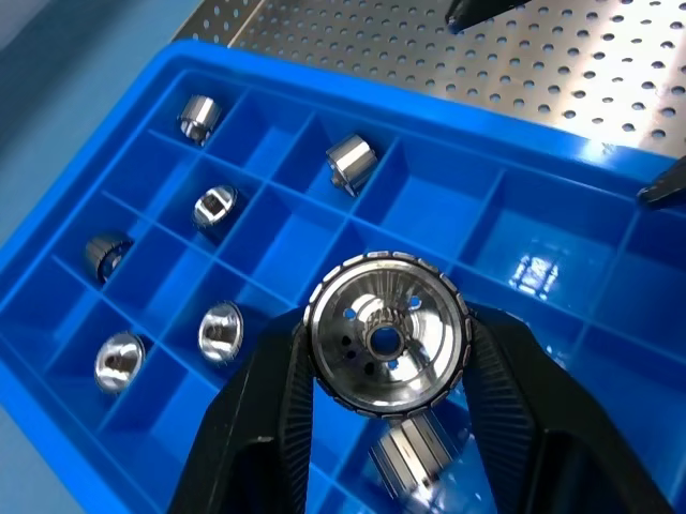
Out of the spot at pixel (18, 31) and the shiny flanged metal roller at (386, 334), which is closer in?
The shiny flanged metal roller at (386, 334).

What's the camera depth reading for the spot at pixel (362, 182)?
About 25.4 cm.

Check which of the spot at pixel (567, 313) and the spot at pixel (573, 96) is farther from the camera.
The spot at pixel (573, 96).

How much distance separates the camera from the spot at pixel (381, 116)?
About 23.1 cm.

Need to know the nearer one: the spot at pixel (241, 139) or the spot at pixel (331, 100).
The spot at pixel (331, 100).

